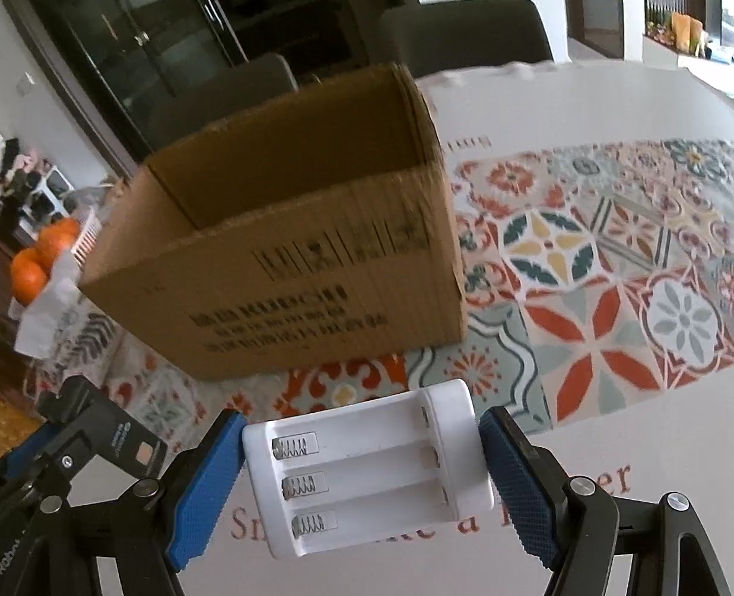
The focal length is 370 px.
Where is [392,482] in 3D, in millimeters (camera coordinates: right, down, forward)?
(8, 56, 101)

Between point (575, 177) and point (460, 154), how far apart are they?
134 millimetres

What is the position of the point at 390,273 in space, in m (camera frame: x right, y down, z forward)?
(0.012, -0.013, 0.186)

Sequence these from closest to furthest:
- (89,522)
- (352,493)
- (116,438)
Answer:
(89,522), (352,493), (116,438)

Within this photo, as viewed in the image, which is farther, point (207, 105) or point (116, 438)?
point (207, 105)

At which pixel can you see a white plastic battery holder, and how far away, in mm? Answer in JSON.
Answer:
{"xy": [369, 477], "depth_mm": 101}

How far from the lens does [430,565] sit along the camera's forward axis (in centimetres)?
17.3

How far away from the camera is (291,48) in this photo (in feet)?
7.959

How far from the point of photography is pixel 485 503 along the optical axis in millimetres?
96

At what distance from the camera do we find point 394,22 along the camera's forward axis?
62.6 cm

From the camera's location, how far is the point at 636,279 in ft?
0.785

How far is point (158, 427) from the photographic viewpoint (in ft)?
0.938

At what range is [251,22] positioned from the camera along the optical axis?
223.1cm

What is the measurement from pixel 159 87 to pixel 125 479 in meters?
1.684

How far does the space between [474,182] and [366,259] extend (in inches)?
9.12

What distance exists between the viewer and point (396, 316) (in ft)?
0.721

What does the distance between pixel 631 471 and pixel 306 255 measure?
0.767ft
